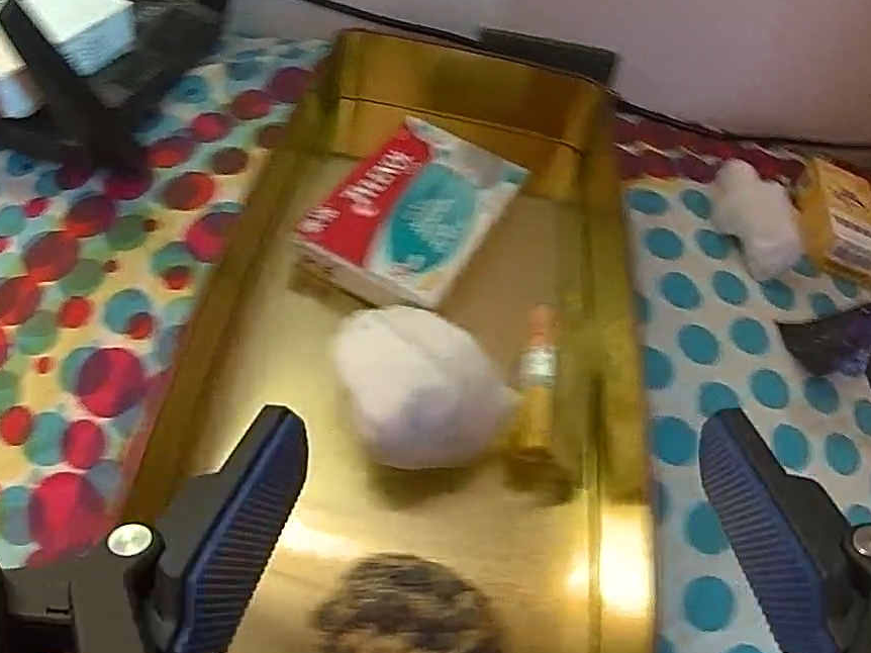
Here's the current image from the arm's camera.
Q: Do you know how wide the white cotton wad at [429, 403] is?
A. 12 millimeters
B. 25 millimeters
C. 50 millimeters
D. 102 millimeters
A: C
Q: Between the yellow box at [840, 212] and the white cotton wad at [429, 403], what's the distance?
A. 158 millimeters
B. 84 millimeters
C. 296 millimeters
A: C
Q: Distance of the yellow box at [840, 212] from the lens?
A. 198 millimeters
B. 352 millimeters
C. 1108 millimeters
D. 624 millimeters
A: B
